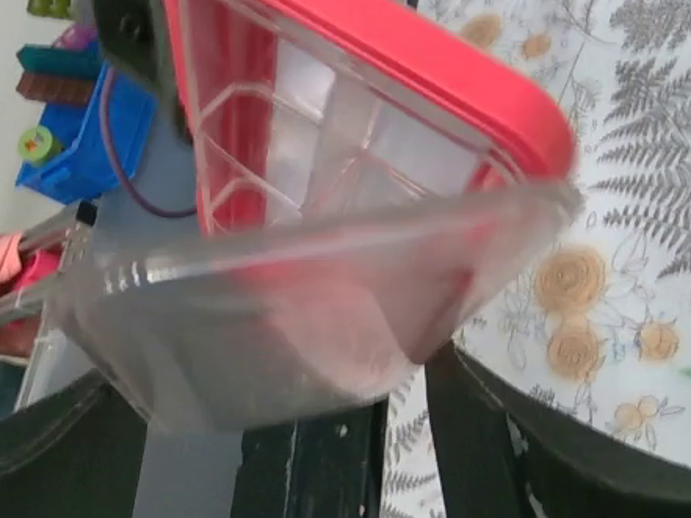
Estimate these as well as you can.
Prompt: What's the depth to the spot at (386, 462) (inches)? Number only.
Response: 14.5

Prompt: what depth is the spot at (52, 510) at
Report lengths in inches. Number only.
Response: 3.1

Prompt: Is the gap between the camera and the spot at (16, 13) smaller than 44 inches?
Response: no

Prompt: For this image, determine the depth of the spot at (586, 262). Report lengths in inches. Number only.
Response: 13.4

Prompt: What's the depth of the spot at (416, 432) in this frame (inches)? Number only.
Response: 14.3

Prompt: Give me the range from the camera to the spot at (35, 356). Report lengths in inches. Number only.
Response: 30.5

